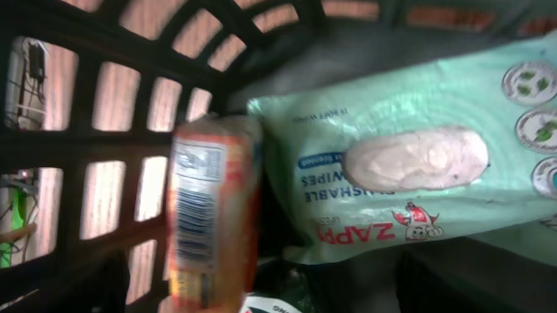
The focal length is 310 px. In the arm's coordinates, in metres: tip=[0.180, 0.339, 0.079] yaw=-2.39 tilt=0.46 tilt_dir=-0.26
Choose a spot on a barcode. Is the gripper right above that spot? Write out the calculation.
Barcode: at (195, 203)
Spot straight below the gripper: (279, 229)
Gap right in the image ≈ -0.023 m
Gap up in the image ≈ 0.017 m
Image right, in the arm's axes = (cos(yaw), sin(yaw)) = (cos(-2.39), sin(-2.39)) = (-0.731, -0.683)
Image up, in the arm's axes = (-sin(yaw), cos(yaw)) = (0.683, -0.731)
Move = gap right × image right + gap up × image up = -0.023 × (-0.731, -0.683) + 0.017 × (0.683, -0.731) = (0.028, 0.003) m
Goal = tip + move = (0.180, 0.339) + (0.028, 0.003) = (0.208, 0.342) m
Length of the move = √(0.028² + 0.003²) = 0.028 m
Lined up (within 0.02 m)? 0.028 ≥ 0.02, so no
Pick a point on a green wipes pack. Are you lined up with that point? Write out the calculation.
Green wipes pack: at (489, 92)
Spot straight below the gripper: (279, 229)
Gap right in the image ≈ 0.070 m
Gap up in the image ≈ 0.055 m
Image right, in the arm's axes = (cos(yaw), sin(yaw)) = (cos(-2.39), sin(-2.39)) = (-0.731, -0.683)
Image up, in the arm's axes = (-sin(yaw), cos(yaw)) = (0.683, -0.731)
Move = gap right × image right + gap up × image up = 0.070 × (-0.731, -0.683) + 0.055 × (0.683, -0.731) = (-0.014, -0.088) m
Goal = tip + move = (0.180, 0.339) + (-0.014, -0.088) = (0.166, 0.251) m
Length of the move = √((-0.014)² + (-0.088)²) = 0.089 m
Lined up (within 0.02 m)? 0.089 ≥ 0.02, so no
